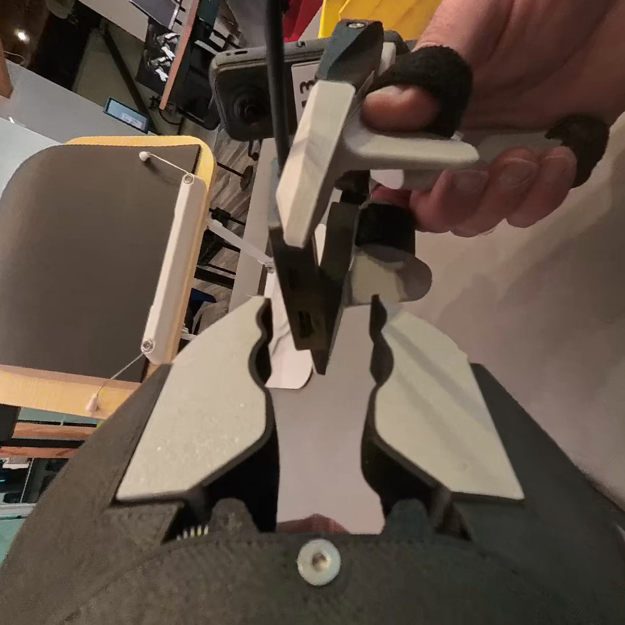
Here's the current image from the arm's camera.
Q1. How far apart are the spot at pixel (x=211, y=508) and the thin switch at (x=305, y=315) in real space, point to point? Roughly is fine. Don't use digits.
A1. Seven centimetres.

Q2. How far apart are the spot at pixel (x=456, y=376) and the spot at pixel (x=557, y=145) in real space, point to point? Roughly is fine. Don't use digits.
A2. Thirteen centimetres.

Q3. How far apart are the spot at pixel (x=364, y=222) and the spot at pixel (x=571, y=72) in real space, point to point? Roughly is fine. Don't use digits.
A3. Eleven centimetres.

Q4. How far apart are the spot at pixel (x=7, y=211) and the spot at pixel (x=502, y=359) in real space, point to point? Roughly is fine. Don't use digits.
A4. Sixty-three centimetres.

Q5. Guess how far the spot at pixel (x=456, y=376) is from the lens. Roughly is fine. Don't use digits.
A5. Nine centimetres.

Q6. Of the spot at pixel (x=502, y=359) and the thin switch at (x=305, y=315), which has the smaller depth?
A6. The thin switch at (x=305, y=315).

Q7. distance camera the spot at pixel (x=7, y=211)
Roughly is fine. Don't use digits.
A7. Forty-nine centimetres.

